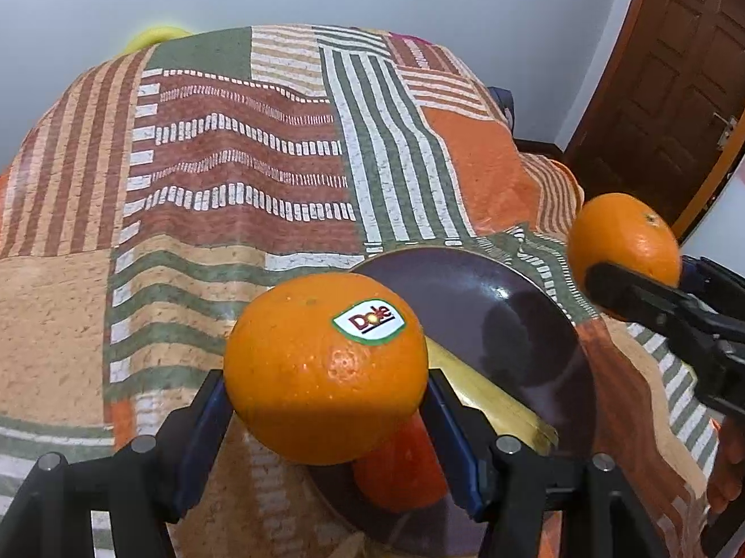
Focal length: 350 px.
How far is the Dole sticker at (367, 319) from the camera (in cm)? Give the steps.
Actual size ≈ 1.3 cm
Edges: (358, 302), (381, 343)
Size in the image = √((381 - 358)² + (343 - 302)²) = 47 px
Distance from the camera = focal length × actual size / size in the image = 350 × 1.3 / 47 = 9.7 cm
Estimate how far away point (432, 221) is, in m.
0.29
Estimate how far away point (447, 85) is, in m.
0.39
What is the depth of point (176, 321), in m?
0.17
